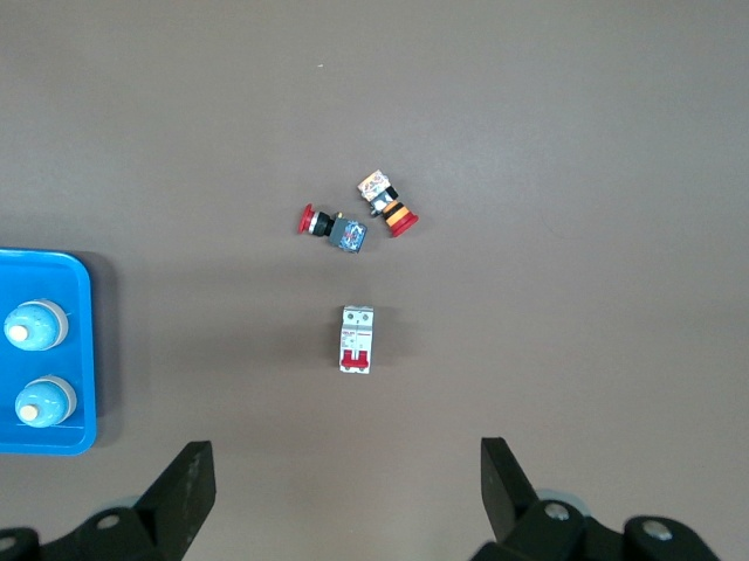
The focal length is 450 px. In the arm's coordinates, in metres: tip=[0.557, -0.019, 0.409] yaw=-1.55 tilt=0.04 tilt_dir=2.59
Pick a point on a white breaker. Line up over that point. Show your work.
White breaker: at (355, 359)
Going straight down, the gripper lands at: (371, 281)
Error right in the image: about -0.019 m
Error up in the image: about -0.080 m
Image right, in the arm's axes = (cos(yaw), sin(yaw)) = (cos(-1.55), sin(-1.55)) = (0.021, -1.000)
Image up, in the arm's axes = (-sin(yaw), cos(yaw)) = (1.000, 0.021)
Move = error right * image right + error up * image up = -0.019 * (0.021, -1.000) + (-0.080) * (1.000, 0.021) = (-0.080, 0.017) m
New position = tip + move = (0.557, -0.019) + (-0.080, 0.017) = (0.477, -0.002) m
Length of the move = sqrt((-0.080)^2 + 0.017^2) = 0.082 m
Lined up before moving (within 0.02 m)? 0.082 >= 0.02, so no
